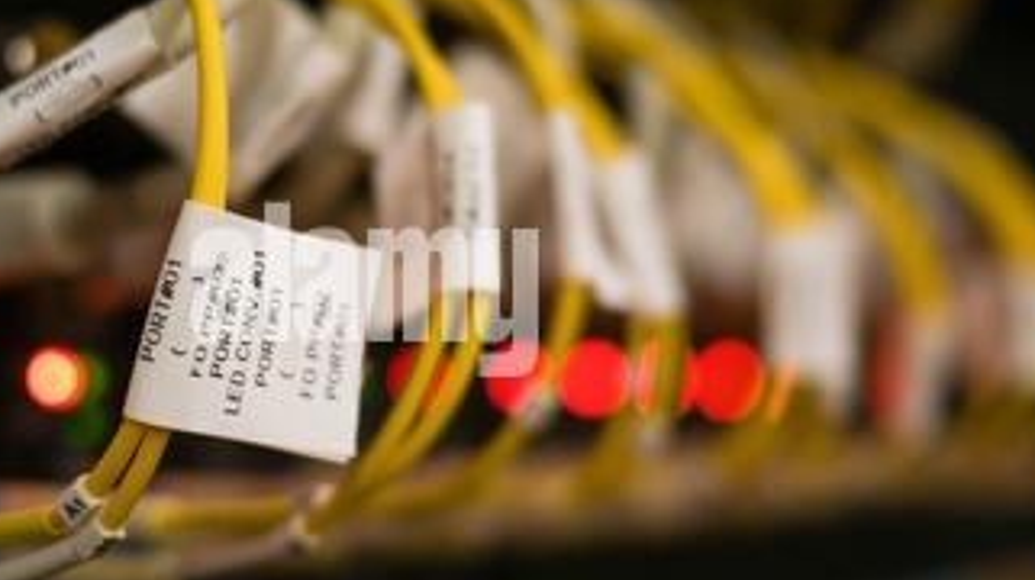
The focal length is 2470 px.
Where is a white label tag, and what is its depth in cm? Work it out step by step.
Pixel: (256, 336)
Endpoints: (178, 220), (346, 459)
Apparent size = sqrt((346 - 178)^2 + (459 - 220)^2) = 292 px
Actual size ≈ 3.6 cm
Distance = focal length * actual size / apparent size = 2470 * 3.6 / 292 = 30.5 cm
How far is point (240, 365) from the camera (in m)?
0.305
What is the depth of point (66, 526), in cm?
31.0
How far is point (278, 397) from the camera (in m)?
0.309
